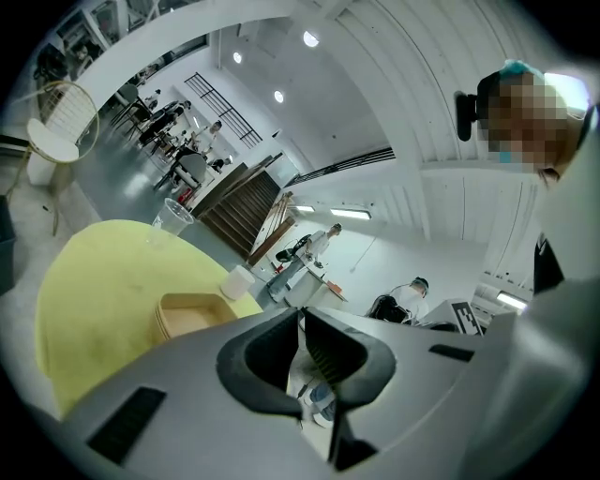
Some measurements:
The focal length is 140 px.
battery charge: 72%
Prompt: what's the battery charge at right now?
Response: the battery charge is at 72%.

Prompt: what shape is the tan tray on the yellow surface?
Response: it's roughly rectangular with rounded corners.

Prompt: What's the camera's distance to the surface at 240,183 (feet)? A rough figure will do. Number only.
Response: 12

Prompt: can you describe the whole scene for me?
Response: it's a fisheye view of a big white indoor space, with a gripper's dark jaws at the bottom and a yellow surface holding a clear cup, a tan tray and a small white item. several people are working at tables in the background, and someone with a blurred face is close by on the right. there are also brown steps in the middle and a pale chair on the left.

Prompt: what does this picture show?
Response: a wide fisheye shot from a gripper next to a yellow table, in a bright white room with people working in the background.

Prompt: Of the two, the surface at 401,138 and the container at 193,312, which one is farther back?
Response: surface at 401,138

